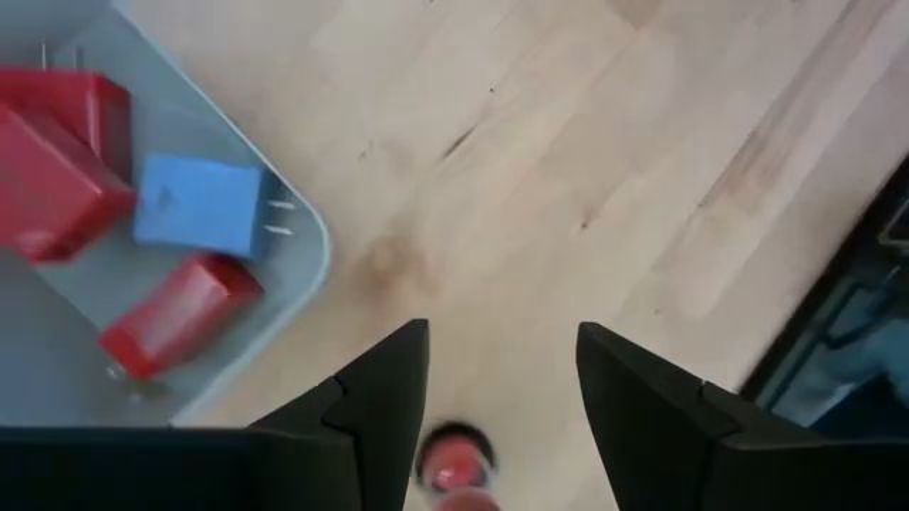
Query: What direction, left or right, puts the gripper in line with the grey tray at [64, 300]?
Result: Left.
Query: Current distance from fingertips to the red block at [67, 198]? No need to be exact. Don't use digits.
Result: Two hundred eleven millimetres.
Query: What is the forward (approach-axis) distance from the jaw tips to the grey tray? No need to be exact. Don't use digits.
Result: One hundred sixteen millimetres.
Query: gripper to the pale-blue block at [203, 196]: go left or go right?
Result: Left.
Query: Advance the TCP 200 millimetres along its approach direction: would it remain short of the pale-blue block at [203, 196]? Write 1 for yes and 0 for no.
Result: 0
